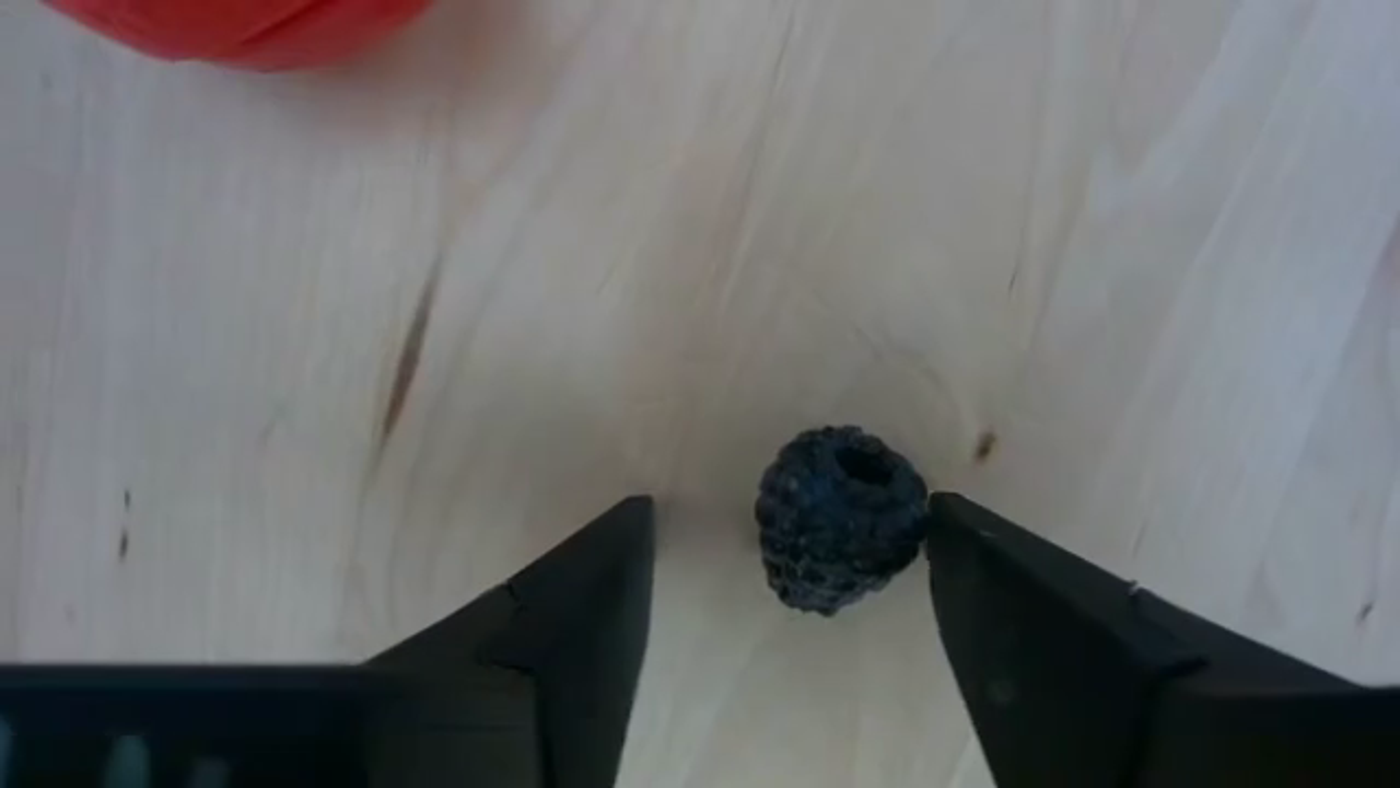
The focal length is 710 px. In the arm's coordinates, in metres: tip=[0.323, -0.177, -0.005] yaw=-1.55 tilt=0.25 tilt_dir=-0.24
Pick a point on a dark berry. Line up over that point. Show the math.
Dark berry: pixel (838, 515)
Going straight down, the gripper lands at: (772, 525)
Offset right in the picture ≈ 0.007 m
Offset up in the picture ≈ 0.005 m
Picture right, in the arm's axes = (cos(yaw), sin(yaw)) = (cos(-1.55), sin(-1.55)) = (0.021, -1.000)
Picture up, in the arm's axes = (-sin(yaw), cos(yaw)) = (1.000, 0.021)
Move = offset right * picture right + offset up * picture up = 0.007 * (0.021, -1.000) + 0.005 * (1.000, 0.021) = (0.005, -0.007) m
Target = tip + move = (0.323, -0.177) + (0.005, -0.007) = (0.328, -0.184) m
Distance to move = sqrt(0.005^2 + (-0.007)^2) = 0.009 m
Lined up before moving (within 0.02 m)? 0.009 < 0.02, so yes
